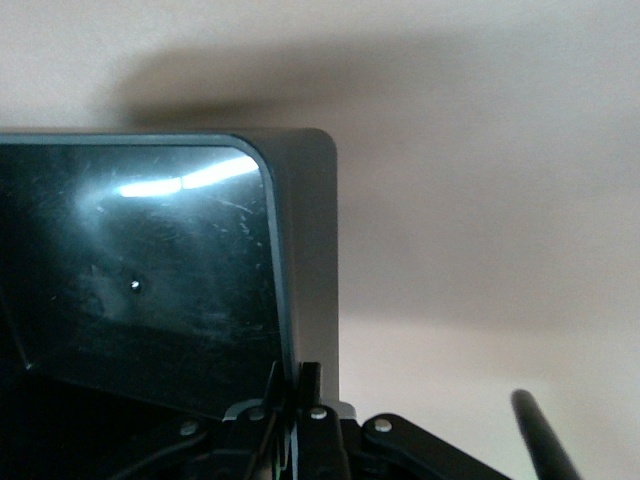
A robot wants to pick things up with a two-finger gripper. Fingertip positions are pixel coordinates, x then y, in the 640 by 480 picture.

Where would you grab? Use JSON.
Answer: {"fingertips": [[505, 405], [544, 387]]}

